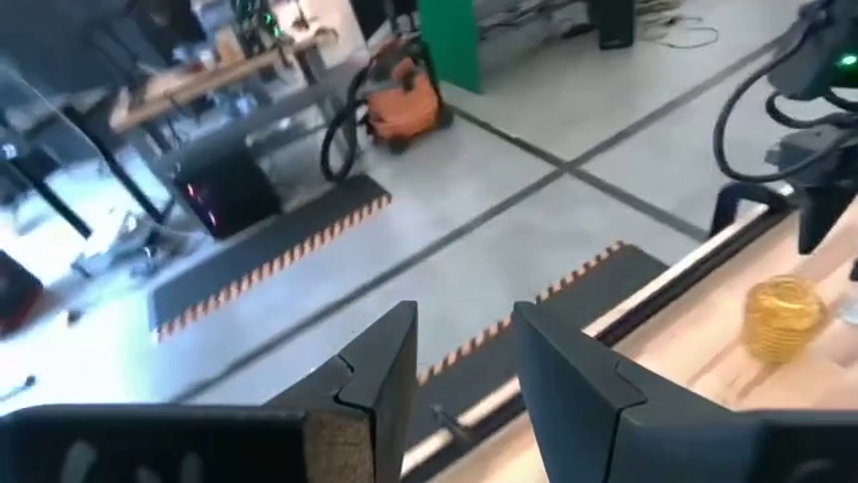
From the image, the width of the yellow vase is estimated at 10.2 centimetres.
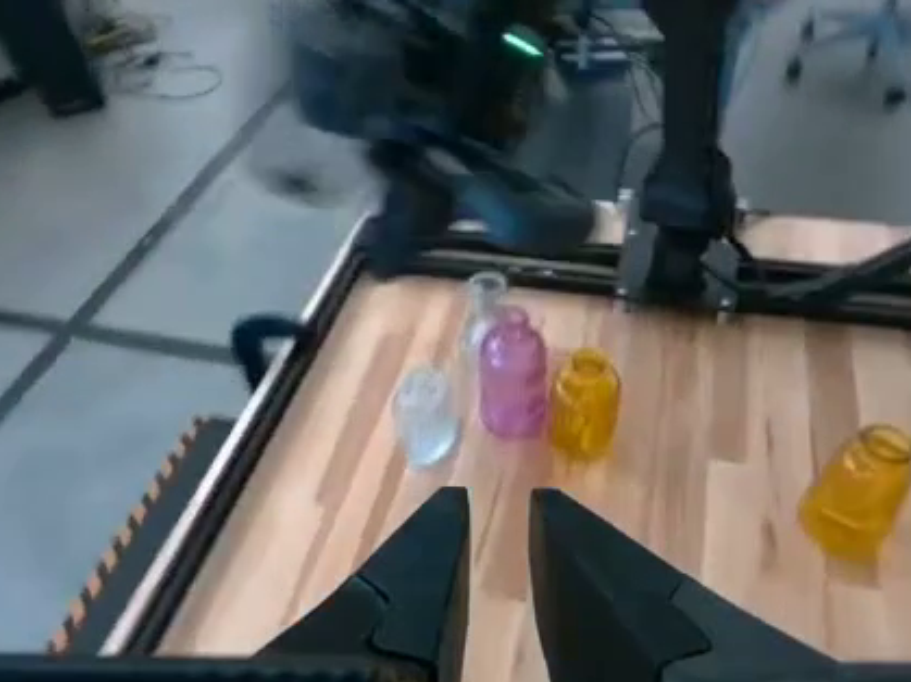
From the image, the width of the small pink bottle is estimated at 5.8 centimetres.
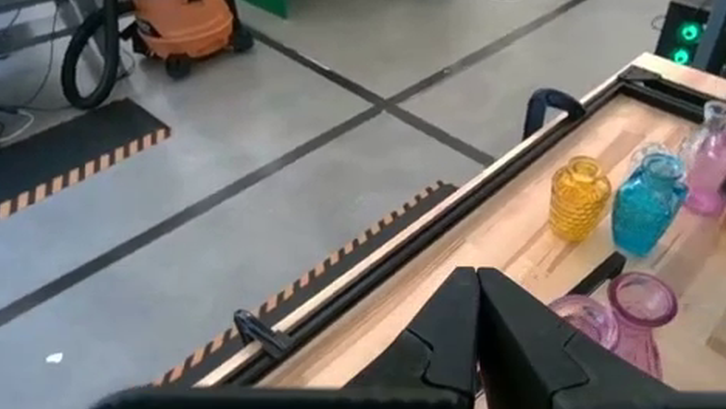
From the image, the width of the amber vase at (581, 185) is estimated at 6.8 centimetres.
